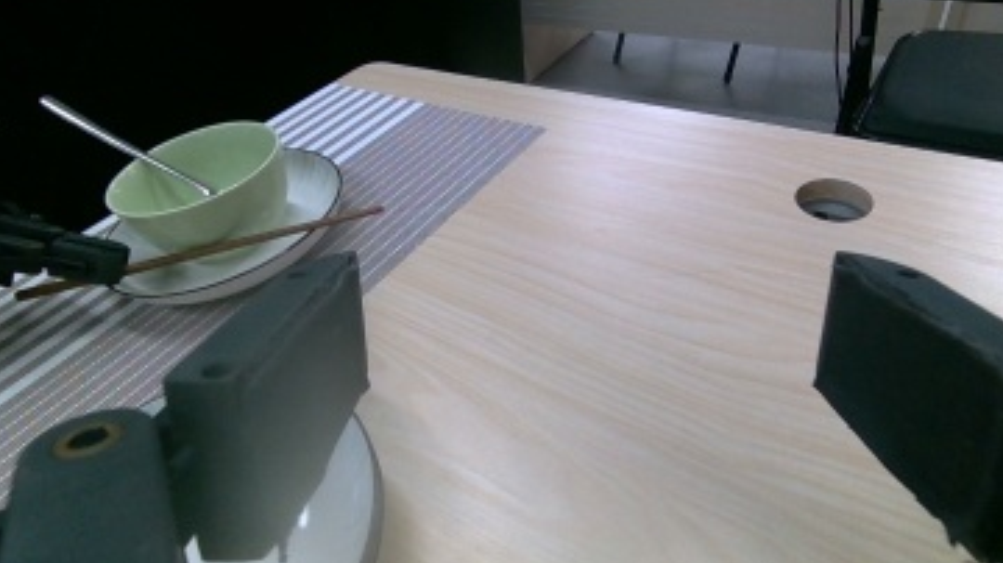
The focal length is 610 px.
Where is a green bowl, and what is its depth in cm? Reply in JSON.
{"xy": [227, 154], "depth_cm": 47.8}
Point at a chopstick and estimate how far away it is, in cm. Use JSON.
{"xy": [243, 241], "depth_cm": 41.6}
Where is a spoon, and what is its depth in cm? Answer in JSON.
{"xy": [168, 171], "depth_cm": 45.6}
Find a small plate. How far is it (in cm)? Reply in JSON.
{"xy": [207, 280], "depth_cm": 43.2}
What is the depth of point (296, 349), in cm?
7.4
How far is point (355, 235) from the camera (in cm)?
46.3
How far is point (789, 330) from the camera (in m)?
0.337
